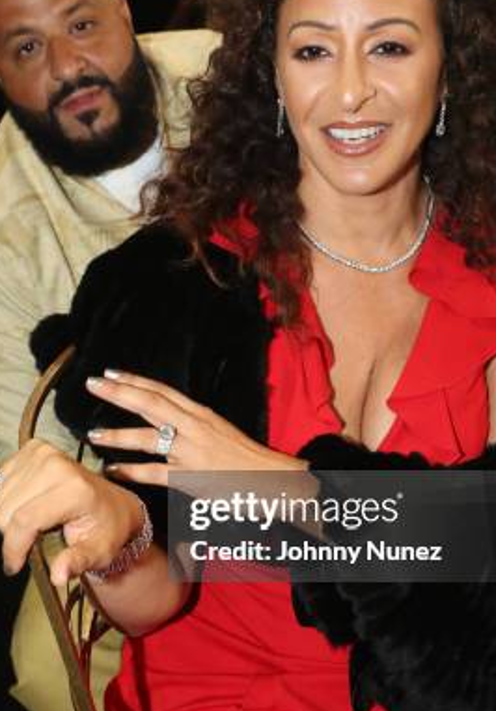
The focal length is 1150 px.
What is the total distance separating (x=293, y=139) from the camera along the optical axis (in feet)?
5.11

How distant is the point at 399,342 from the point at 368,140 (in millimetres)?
289

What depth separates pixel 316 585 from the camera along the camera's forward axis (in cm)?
134

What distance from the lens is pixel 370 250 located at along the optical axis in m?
1.57

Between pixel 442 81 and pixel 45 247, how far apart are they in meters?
0.64

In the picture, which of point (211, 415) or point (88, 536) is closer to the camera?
point (88, 536)

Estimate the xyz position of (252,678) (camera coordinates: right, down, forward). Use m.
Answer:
(0.01, 0.40, 1.45)

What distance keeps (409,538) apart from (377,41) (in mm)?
598

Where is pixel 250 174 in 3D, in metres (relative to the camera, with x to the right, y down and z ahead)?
(0.00, -0.25, 1.55)

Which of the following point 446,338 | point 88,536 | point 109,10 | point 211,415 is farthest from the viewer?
point 109,10

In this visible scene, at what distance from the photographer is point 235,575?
4.86ft

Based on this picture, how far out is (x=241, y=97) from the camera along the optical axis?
61.1 inches

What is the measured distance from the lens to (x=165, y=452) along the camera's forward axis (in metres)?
1.25

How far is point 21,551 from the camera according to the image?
3.30 feet

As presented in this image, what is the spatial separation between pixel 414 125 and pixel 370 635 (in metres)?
0.63

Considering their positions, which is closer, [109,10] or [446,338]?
[446,338]

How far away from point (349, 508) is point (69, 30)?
897 mm

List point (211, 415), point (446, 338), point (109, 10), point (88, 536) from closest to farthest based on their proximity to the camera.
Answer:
point (88, 536) → point (211, 415) → point (446, 338) → point (109, 10)

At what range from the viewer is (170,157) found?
1640mm

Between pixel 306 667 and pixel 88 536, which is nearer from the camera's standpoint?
pixel 88 536

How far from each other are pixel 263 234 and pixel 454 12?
376mm

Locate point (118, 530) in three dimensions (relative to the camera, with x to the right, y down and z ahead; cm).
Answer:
(-12, 17, 109)

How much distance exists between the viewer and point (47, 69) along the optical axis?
175 cm
